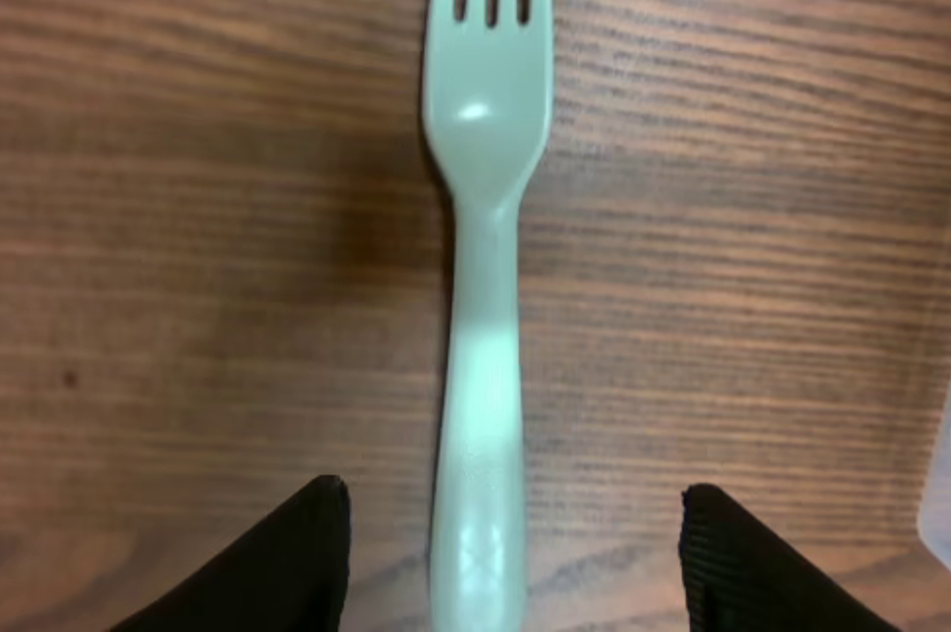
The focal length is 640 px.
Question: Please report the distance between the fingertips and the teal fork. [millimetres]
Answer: 80 millimetres

